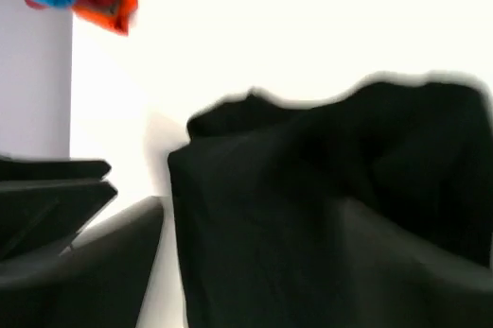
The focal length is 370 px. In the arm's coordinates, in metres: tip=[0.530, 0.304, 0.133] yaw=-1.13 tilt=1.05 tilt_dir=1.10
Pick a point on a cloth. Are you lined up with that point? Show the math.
Cloth: at (421, 176)
Going straight down, the gripper lands at: (361, 181)
Error right in the image: about 0.032 m
Error up in the image: about 0.007 m
Image right, in the arm's axes = (cos(yaw), sin(yaw)) = (cos(-1.13), sin(-1.13)) = (0.427, -0.904)
Image up, in the arm's axes = (-sin(yaw), cos(yaw)) = (0.904, 0.427)
Move = error right * image right + error up * image up = 0.032 * (0.427, -0.904) + 0.007 * (0.904, 0.427) = (0.020, -0.026) m
Target = tip + move = (0.530, 0.304) + (0.020, -0.026) = (0.550, 0.278) m
Length of the move = sqrt(0.020^2 + (-0.026)^2) = 0.033 m
Lined up (within 0.02 m)? 0.033 >= 0.02, so no
